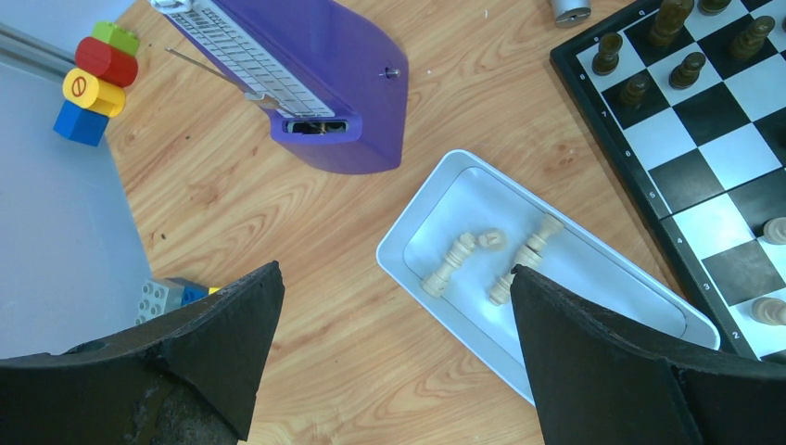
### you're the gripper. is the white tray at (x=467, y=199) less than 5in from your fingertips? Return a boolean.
false

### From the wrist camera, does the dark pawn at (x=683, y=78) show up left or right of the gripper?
right

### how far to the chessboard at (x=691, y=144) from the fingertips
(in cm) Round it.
roughly 23cm

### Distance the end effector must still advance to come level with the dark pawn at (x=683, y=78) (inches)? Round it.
roughly 6in

